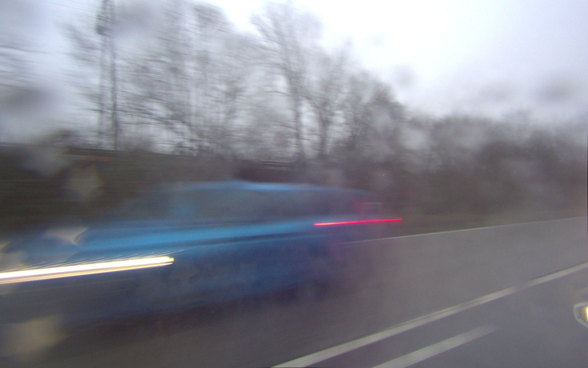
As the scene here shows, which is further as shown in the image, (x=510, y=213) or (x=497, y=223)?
(x=510, y=213)

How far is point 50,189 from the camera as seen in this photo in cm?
902

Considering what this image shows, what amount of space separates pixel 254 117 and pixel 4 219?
43.6 ft

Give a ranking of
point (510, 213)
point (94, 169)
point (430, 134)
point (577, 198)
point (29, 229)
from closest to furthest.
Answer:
point (29, 229)
point (94, 169)
point (510, 213)
point (430, 134)
point (577, 198)

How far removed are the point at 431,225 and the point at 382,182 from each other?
6812mm

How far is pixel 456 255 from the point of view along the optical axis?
21.0 ft

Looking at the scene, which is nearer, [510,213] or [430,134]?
[510,213]

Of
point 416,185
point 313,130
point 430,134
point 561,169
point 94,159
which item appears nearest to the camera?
point 94,159

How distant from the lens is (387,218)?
4.69 m

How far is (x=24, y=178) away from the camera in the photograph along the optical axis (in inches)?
362

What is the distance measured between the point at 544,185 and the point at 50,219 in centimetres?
3527

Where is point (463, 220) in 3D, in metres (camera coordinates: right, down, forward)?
(7.43, 1.46, 13.38)

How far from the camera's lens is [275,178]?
13537 mm

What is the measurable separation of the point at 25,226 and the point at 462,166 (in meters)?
25.6

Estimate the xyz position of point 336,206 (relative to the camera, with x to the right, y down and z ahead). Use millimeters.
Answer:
(575, 274, 4305)

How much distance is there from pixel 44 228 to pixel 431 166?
2190 cm

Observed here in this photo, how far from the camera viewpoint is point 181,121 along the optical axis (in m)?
23.0

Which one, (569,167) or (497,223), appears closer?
(497,223)

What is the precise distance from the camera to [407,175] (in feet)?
65.8

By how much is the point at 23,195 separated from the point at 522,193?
32.7 meters

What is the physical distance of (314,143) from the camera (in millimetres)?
20646

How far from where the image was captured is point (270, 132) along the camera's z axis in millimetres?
20267

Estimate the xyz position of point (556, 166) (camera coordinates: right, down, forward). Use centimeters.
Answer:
(2954, -216, 3426)
